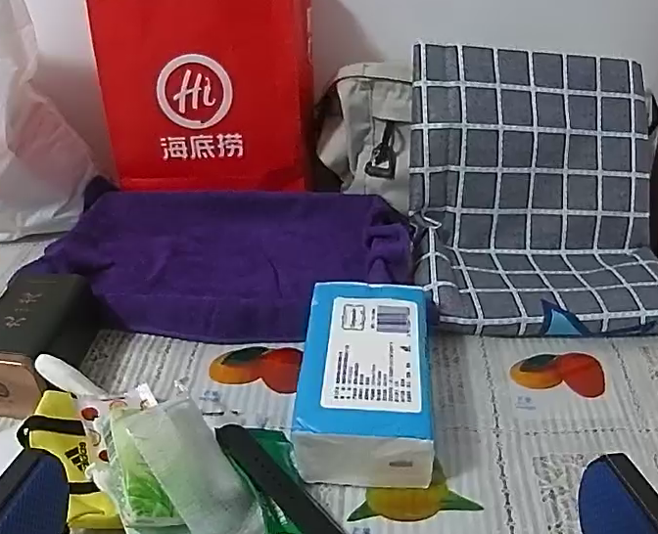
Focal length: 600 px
How far off is the folded purple towel at (x=230, y=258) from whoever took this picture?

624 mm

how far away is the red paper bag at (x=206, y=82) from the camera in this shot

619 mm

camera to the brown box at (x=20, y=336) longer than camera to the green sachet at (x=294, y=522)?

yes

Quick one: depth of the grey checked cushion at (x=539, y=195)?

600 mm

For this image, is the camera closer to the blue tissue pack at (x=367, y=376) or not, when compared with the spot at pixel (x=199, y=91)?

yes

